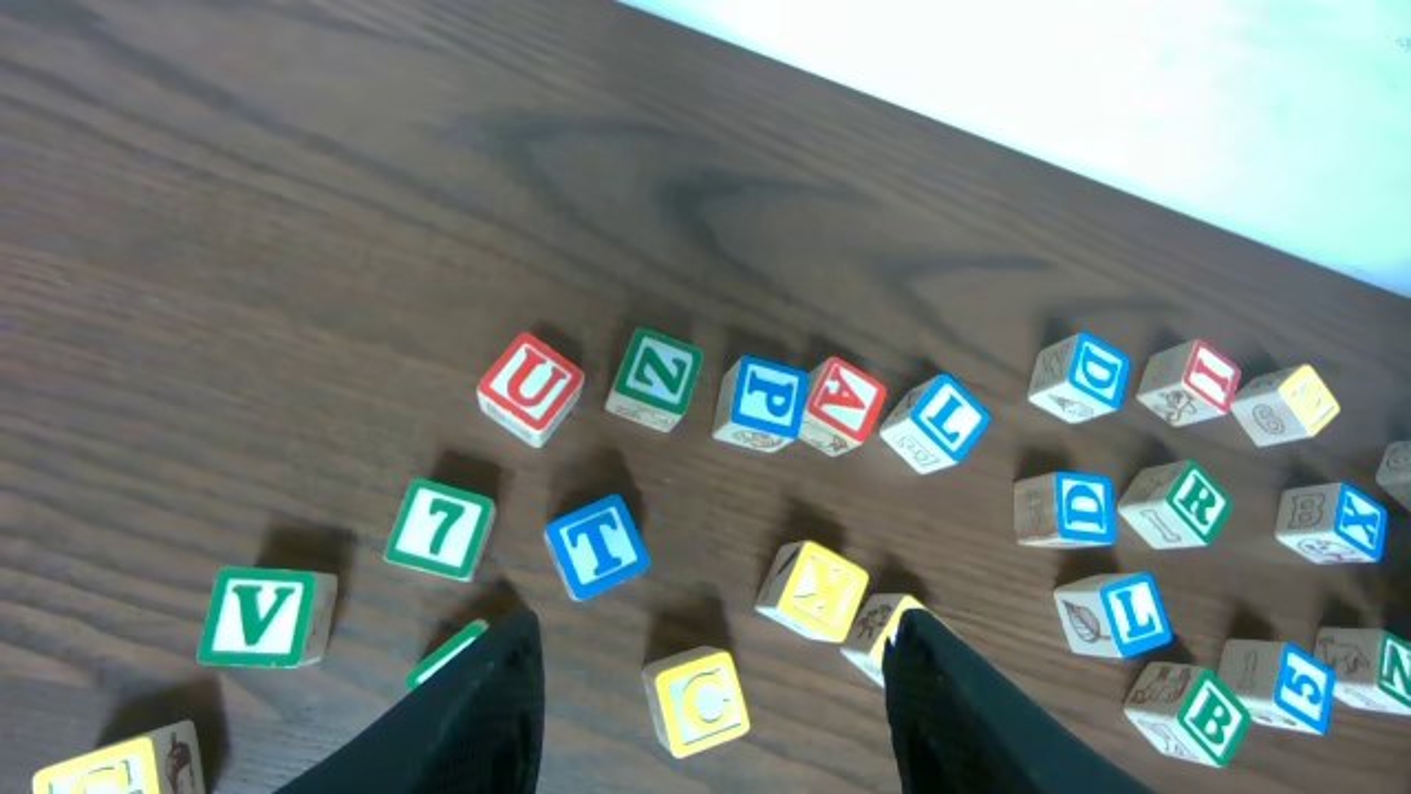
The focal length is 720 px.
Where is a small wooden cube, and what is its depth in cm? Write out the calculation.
Position in the image: (693, 680)
Endpoints: (680, 653), (710, 746)
Apparent size = sqrt((710 - 680)^2 + (746 - 653)^2) = 98 px
True size: about 3.3 cm
Distance from the camera = focal length * true size / apparent size = 720 * 3.3 / 98 = 24.2 cm
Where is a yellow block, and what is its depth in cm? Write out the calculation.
Position in the image: (1310, 400)
Endpoints: (1291, 375), (1326, 421)
Apparent size = sqrt((1326 - 1291)^2 + (421 - 375)^2) = 58 px
True size: about 3.0 cm
Distance from the camera = focal length * true size / apparent size = 720 * 3.0 / 58 = 37.2 cm
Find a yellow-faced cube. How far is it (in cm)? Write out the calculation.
Position in the image: (816, 583)
Endpoints: (796, 629), (832, 551)
Apparent size = sqrt((832 - 796)^2 + (629 - 551)^2) = 86 px
True size: about 3.3 cm
Distance from the camera = focal length * true size / apparent size = 720 * 3.3 / 86 = 27.6 cm
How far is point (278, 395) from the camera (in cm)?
27.7
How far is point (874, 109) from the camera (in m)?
0.390
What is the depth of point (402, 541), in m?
0.246
